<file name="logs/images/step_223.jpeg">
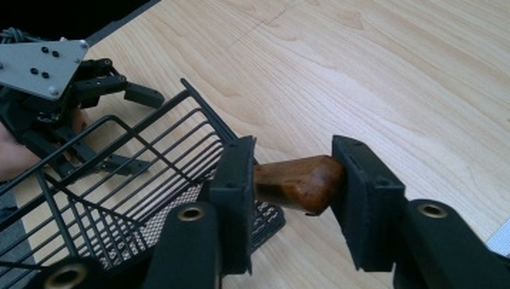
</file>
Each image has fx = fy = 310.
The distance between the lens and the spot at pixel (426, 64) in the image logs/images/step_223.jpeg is 31 cm.
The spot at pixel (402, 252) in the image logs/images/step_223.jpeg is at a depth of 7 cm.
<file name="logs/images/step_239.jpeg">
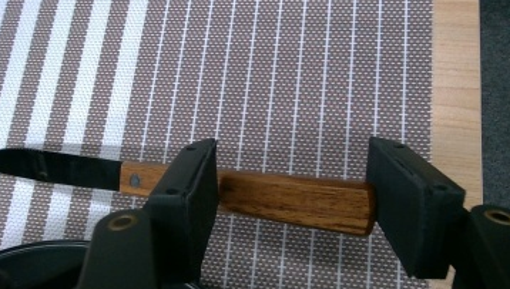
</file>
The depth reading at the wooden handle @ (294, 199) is 9 cm.
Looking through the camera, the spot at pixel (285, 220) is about 9 cm away.
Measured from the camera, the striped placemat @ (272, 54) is 16 cm away.
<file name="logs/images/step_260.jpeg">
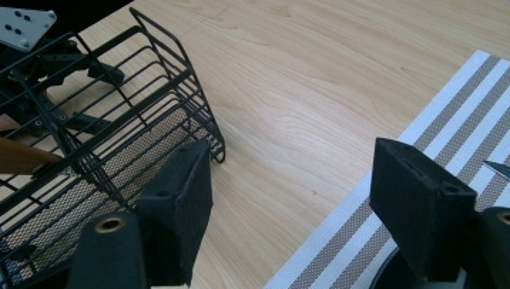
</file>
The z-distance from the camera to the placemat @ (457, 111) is 30 cm.
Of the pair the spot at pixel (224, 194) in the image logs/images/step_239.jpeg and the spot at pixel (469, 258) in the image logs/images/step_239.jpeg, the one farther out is the spot at pixel (224, 194) in the image logs/images/step_239.jpeg.
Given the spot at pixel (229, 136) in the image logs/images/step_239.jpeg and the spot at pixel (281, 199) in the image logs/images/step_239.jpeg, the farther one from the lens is the spot at pixel (229, 136) in the image logs/images/step_239.jpeg.
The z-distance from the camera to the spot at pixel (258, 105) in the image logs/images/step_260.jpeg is 35 cm.
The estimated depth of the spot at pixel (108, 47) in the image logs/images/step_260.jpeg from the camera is 25 cm.
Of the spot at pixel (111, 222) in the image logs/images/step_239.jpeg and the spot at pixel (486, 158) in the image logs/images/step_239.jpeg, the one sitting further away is the spot at pixel (486, 158) in the image logs/images/step_239.jpeg.
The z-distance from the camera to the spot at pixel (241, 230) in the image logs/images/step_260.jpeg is 27 cm.
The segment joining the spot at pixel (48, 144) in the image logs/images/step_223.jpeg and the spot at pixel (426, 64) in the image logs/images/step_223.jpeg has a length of 36 cm.
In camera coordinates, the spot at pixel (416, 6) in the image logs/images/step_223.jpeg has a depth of 34 cm.
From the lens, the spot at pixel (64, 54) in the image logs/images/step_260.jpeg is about 36 cm away.
